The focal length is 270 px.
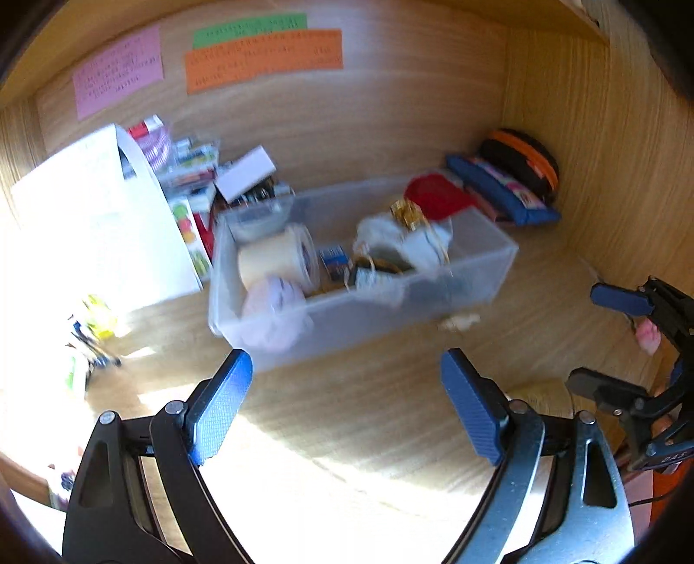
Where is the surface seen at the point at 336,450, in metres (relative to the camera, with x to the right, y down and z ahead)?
(-0.008, 0.124, 0.168)

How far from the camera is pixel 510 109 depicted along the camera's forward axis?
0.351 metres

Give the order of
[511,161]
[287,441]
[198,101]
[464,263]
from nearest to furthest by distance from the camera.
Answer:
[287,441], [464,263], [198,101], [511,161]

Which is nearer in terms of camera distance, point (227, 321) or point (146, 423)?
point (146, 423)

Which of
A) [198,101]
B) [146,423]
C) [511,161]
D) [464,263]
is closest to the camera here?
[146,423]

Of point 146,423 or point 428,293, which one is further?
point 428,293

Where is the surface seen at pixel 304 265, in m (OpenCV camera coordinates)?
(-0.037, -0.014, 0.230)

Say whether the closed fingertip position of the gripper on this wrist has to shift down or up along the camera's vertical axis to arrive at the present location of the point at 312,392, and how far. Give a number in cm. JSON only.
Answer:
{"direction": "down", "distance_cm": 5.5}

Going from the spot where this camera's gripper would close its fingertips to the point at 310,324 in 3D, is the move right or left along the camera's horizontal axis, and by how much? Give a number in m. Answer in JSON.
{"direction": "left", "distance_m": 0.026}

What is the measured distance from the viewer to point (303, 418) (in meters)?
0.187

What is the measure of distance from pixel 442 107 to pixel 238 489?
1.806 feet

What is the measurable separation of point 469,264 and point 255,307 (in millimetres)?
171

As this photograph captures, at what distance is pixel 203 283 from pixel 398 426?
10.49 inches

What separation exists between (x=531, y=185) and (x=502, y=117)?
17.8 cm

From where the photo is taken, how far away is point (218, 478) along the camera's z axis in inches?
5.71

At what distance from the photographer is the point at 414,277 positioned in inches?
7.33

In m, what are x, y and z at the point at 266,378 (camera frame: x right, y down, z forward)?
(-0.069, 0.083, 0.211)

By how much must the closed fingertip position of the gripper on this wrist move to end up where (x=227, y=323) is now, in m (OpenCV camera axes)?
(-0.079, -0.007, 0.033)

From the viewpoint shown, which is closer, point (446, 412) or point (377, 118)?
point (446, 412)

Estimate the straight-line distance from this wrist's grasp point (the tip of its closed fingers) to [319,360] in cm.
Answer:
10.2

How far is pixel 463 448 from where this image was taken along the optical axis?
16.1 centimetres

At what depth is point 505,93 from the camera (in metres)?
0.343

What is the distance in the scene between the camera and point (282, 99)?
0.286m

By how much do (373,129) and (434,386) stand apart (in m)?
0.356

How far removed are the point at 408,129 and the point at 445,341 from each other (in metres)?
0.333

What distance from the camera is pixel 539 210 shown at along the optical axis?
31.3cm

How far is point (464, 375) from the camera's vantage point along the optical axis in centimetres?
8.6
